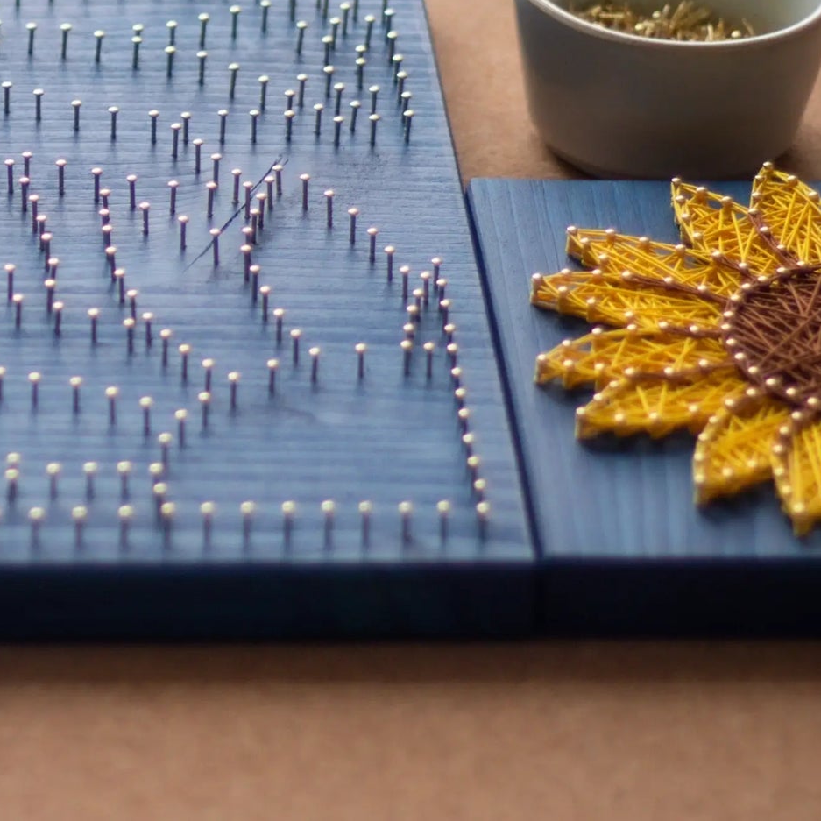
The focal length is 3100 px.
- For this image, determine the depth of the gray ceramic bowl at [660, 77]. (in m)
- 0.742 m
